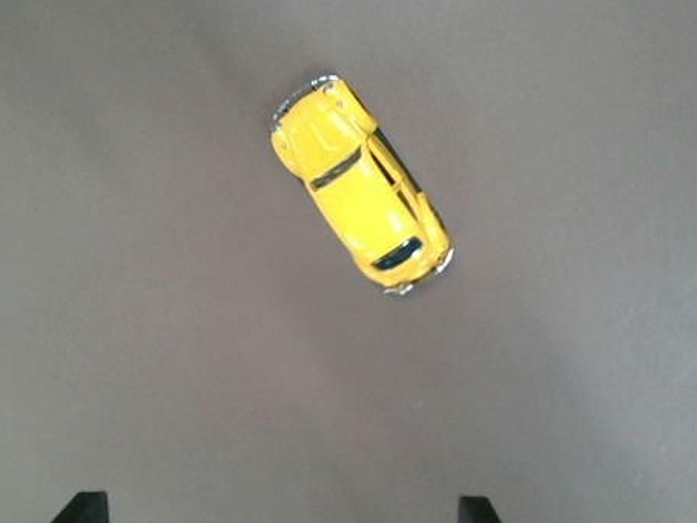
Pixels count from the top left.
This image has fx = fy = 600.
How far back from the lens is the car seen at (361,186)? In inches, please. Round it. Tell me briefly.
11 in.
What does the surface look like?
Plain, smooth and grey
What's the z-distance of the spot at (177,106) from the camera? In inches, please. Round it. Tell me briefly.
12 in, roughly.
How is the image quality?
Slightly soft and grainy
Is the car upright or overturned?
Upright
